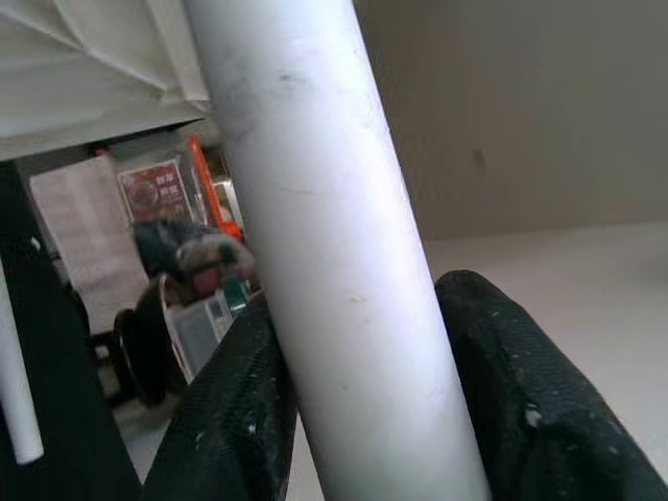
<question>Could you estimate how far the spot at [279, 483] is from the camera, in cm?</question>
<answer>6.2 cm.</answer>
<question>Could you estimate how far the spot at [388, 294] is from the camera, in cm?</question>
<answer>6.4 cm.</answer>
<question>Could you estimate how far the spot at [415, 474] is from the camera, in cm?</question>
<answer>6.2 cm.</answer>
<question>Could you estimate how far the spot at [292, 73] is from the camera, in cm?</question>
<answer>6.2 cm.</answer>
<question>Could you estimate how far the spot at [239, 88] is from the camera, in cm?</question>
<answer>6.3 cm.</answer>
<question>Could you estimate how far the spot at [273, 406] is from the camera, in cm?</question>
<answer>6.2 cm.</answer>
